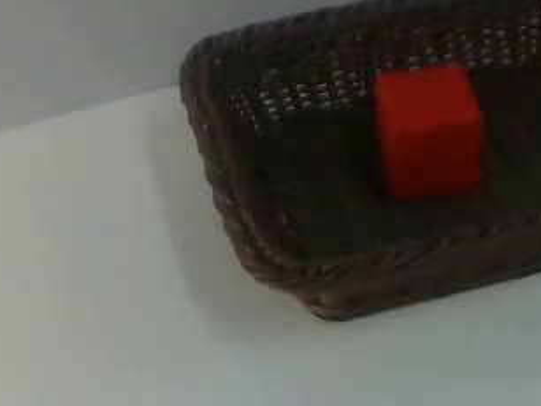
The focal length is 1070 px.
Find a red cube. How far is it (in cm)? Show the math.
Location: (431, 122)
Edge pixels: (425, 70), (438, 194)
Size in pixels = √((438 − 425)² + (194 − 70)²) = 125 px
Physical size ≈ 6.7 cm
Distance from the camera = focal length × physical size / size in pixels = 1070 × 6.7 / 125 = 57.4 cm
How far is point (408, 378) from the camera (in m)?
0.550
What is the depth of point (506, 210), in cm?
59.7
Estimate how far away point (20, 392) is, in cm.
54.7
